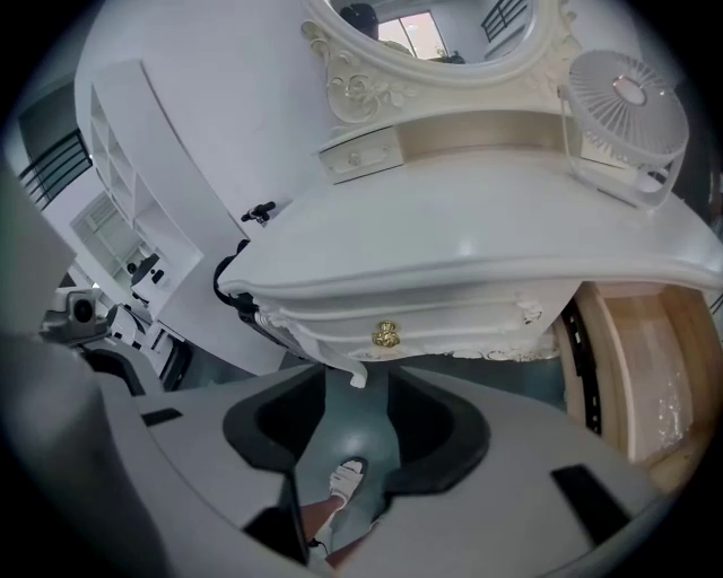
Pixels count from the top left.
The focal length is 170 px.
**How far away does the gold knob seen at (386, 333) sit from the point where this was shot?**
18.7 centimetres

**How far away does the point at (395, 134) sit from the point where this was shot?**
25.5 centimetres

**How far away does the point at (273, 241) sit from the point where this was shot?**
26.1 centimetres

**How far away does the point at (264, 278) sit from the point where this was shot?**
18.0 centimetres

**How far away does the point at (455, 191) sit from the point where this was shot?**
16.5 centimetres

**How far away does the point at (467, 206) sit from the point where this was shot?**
13.9 centimetres

